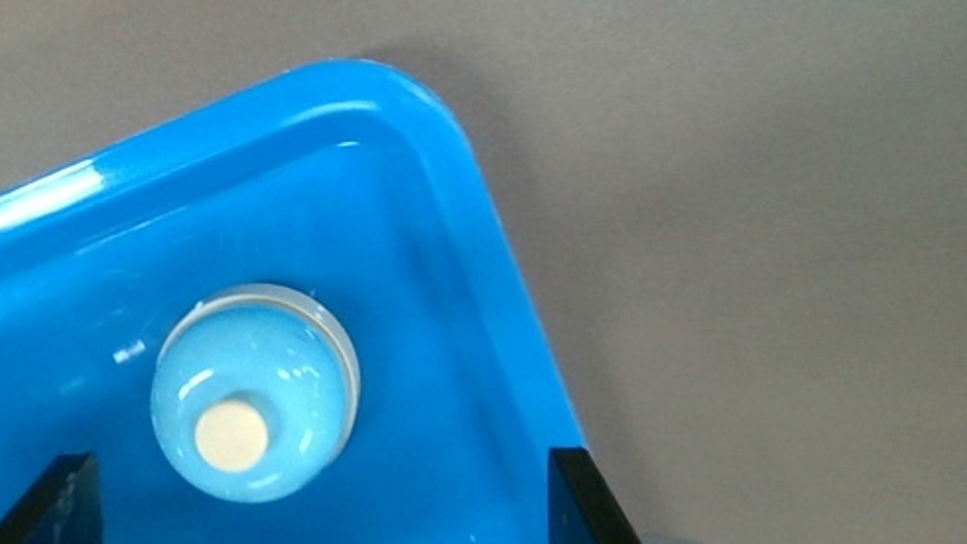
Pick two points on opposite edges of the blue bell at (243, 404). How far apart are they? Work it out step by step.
True size ~ 6.3 cm
Edges: (177, 471), (331, 316)
Size in the image = sqrt((331 - 177)**2 + (471 - 316)**2) = 218 px
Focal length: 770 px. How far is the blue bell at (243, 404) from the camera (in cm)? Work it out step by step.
Depth = focal length * true size / size in the image = 770 * 6.3 / 218 = 22.3 cm
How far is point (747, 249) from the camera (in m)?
0.238
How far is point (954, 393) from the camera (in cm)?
24.0
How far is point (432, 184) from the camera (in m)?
0.210
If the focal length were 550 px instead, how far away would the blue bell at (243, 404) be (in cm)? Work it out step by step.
Depth = focal length * true size / size in the image = 550 * 6.3 / 218 = 15.9 cm
